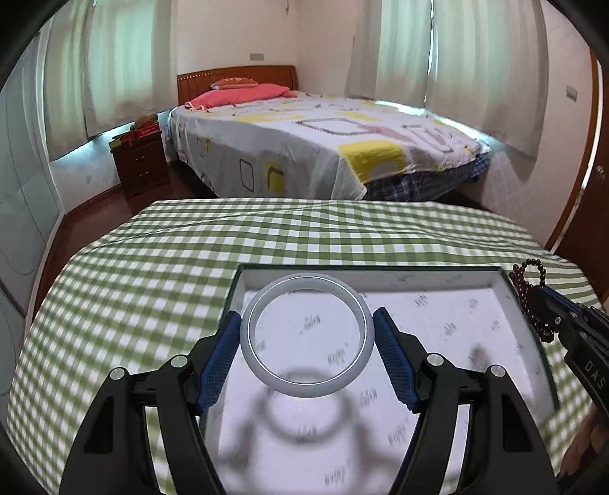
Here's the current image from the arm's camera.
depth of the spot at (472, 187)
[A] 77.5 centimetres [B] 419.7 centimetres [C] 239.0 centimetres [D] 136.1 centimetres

D

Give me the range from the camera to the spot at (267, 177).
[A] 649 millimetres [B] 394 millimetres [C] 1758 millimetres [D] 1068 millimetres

A

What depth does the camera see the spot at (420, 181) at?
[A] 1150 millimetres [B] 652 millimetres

B

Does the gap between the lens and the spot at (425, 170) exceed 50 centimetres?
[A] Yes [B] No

A

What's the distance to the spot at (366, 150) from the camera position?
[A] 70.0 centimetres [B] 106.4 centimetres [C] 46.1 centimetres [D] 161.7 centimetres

C

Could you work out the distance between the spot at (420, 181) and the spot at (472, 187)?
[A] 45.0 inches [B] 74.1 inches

A

